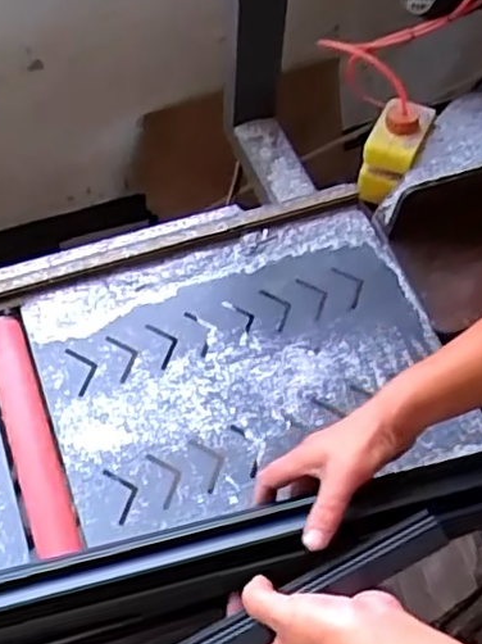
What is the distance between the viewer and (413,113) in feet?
2.981

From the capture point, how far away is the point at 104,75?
1213 millimetres

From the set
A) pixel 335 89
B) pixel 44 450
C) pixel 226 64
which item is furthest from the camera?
pixel 335 89

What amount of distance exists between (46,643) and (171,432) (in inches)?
8.95

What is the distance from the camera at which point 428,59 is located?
1307mm

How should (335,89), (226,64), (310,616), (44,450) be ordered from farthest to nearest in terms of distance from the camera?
(335,89), (226,64), (44,450), (310,616)

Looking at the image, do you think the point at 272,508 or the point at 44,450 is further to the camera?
the point at 44,450

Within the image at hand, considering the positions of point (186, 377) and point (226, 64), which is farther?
point (226, 64)

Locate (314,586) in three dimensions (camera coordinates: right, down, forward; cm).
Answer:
(5.3, 19.2, 54.7)

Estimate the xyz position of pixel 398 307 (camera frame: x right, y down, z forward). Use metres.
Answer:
(0.169, -0.016, 0.821)

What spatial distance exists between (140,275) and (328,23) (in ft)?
2.206

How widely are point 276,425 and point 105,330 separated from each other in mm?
208

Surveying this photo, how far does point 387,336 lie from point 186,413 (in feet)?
0.744

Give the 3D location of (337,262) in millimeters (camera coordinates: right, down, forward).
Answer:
(108, -66, 855)

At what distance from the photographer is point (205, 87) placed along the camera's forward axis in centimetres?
130.8

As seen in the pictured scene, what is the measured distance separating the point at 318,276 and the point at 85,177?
66.4cm

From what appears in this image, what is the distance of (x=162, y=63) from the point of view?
123.4 centimetres

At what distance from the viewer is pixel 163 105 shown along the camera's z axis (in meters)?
1.303

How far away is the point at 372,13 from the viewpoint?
50.95 inches

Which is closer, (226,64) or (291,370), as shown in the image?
(291,370)

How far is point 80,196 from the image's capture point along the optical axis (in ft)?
4.604

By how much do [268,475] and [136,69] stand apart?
0.827m

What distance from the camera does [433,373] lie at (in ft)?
1.847
